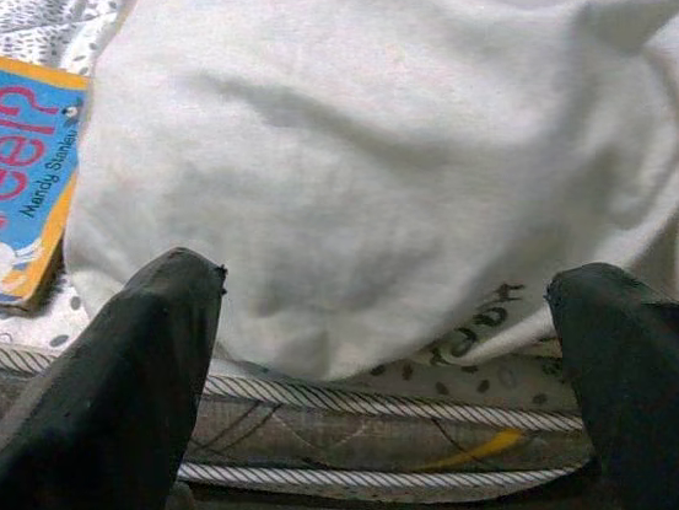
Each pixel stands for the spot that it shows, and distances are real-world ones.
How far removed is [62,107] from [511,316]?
29.3cm

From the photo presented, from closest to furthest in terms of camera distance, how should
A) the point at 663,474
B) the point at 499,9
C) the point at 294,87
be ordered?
the point at 663,474 < the point at 499,9 < the point at 294,87

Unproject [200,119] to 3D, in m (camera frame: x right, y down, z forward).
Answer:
(-0.050, -0.049, 0.182)

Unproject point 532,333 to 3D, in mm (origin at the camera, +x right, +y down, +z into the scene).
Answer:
(75, 31, 191)

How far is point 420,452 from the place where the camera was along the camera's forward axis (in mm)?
278

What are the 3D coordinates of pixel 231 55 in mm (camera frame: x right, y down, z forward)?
(-38, -71, 178)

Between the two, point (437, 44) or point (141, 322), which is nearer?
point (141, 322)

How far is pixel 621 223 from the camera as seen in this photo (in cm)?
15.4

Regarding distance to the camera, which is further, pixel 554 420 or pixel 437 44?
pixel 554 420

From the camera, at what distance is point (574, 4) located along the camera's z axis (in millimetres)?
136

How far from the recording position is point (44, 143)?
29.8 centimetres

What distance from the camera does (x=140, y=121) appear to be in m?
0.193

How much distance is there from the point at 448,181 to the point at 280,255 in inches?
2.71

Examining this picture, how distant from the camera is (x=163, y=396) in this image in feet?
0.238

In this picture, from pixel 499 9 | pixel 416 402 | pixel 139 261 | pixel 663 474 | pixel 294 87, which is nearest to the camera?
pixel 663 474

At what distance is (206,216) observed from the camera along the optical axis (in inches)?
7.44

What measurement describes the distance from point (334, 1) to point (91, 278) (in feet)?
0.535

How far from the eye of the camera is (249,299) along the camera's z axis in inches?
7.83

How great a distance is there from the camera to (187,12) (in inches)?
7.57

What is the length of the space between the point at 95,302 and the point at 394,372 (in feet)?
0.504

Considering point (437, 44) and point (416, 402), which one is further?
point (416, 402)

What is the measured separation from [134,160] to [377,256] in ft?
0.334

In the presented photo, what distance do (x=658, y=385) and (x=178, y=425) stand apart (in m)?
0.070
